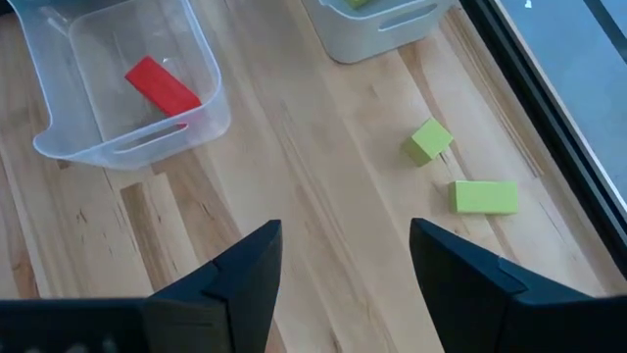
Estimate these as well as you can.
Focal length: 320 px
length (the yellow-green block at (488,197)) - 0.06m.
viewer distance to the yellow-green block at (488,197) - 0.30m.
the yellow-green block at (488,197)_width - 0.03m.
